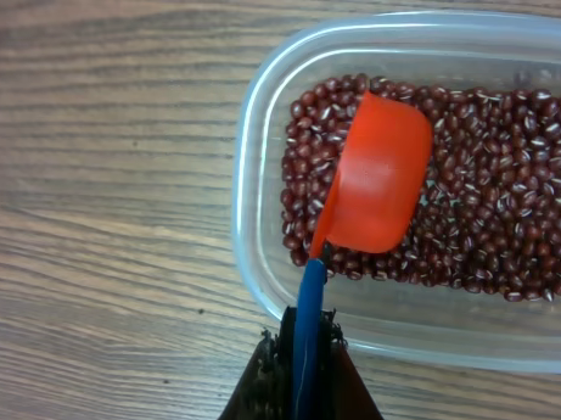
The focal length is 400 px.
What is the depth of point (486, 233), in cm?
17.8
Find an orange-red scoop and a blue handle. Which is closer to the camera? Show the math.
Orange-red scoop: pixel (372, 199), depth ~ 15.2 cm
Blue handle: pixel (310, 290), depth ~ 8.9 cm
Depths: 8.9 < 15.2
Closer: blue handle
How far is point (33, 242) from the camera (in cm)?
23.4
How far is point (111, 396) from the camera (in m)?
0.242
